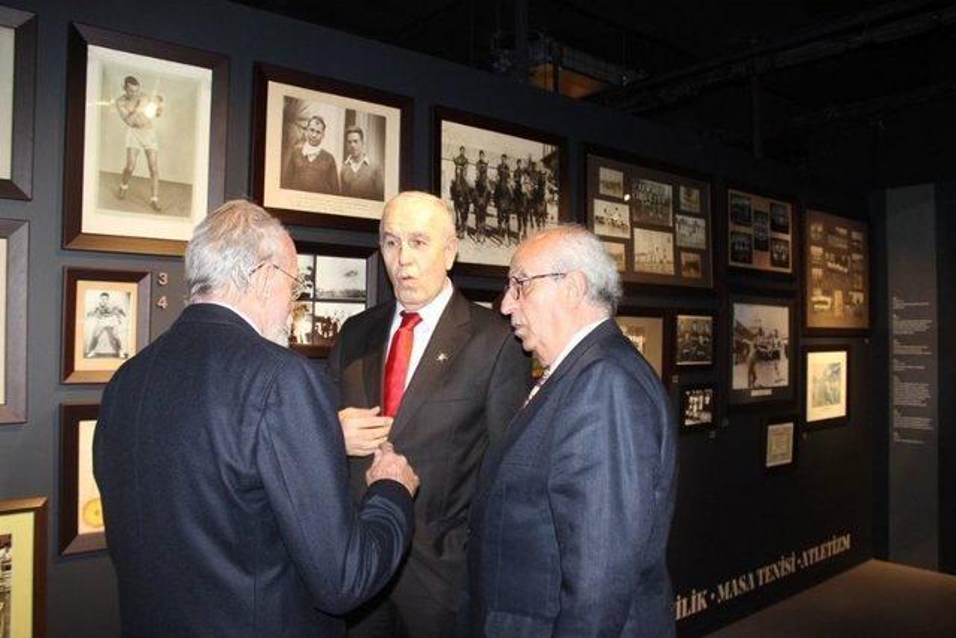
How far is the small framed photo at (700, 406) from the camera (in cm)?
403.5
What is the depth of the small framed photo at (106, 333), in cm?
208.0
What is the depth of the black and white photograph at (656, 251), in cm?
379.9
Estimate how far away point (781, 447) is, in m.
4.60
